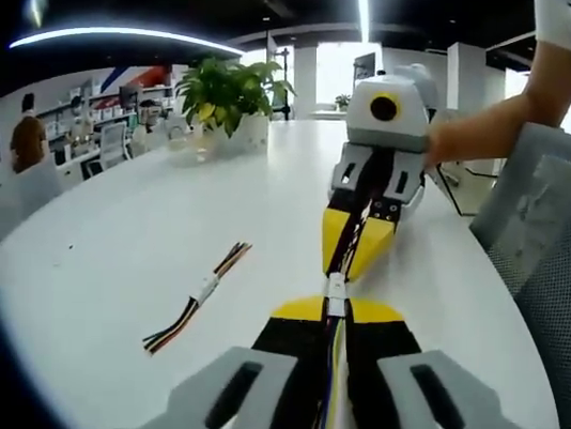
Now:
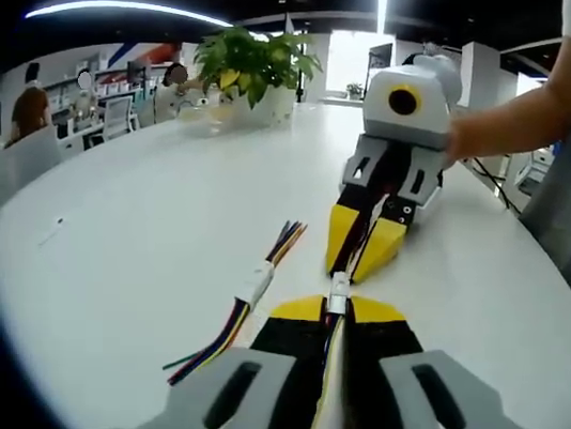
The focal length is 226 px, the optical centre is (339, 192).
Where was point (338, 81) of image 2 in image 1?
[327, 94]
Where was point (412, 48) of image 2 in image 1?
[398, 55]
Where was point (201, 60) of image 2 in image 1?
[183, 93]
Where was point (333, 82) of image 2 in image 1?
[322, 96]
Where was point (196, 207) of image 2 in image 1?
[175, 233]
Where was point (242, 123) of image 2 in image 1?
[223, 150]
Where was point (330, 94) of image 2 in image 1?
[320, 108]
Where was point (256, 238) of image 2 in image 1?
[213, 256]
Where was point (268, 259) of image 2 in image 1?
[215, 270]
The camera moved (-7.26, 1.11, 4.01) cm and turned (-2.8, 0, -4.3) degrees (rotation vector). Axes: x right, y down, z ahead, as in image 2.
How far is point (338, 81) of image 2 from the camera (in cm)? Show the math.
Match in image 1: (327, 94)
Lens distortion: too large to triangulate
Depth by eye ~ 502.6 cm
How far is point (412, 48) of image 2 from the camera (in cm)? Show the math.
Match in image 1: (398, 55)
Lens distortion: too large to triangulate
Depth by eye ~ 461.5 cm
